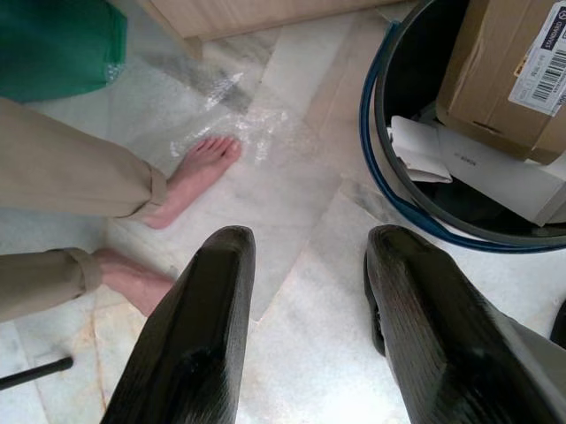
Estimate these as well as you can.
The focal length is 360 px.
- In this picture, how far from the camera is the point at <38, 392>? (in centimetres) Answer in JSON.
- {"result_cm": 74.7}
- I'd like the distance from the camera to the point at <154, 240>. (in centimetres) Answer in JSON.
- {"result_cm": 71.0}
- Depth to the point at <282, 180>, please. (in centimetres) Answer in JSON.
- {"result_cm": 66.2}
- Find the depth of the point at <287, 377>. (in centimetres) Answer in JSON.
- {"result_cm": 62.6}
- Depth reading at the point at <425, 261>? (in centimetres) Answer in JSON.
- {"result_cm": 7.2}
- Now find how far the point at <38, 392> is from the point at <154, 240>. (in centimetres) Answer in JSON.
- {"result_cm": 41.4}
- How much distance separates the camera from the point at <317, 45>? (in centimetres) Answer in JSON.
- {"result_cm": 66.9}
